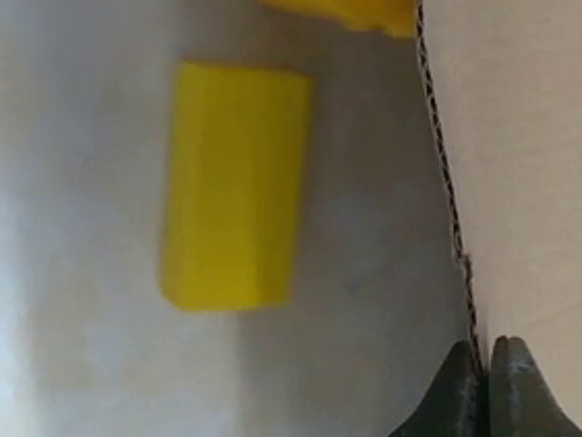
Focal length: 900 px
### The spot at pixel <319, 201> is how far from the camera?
0.214 metres

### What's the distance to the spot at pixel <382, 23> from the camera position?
0.173 metres

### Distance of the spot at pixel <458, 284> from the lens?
0.244 metres

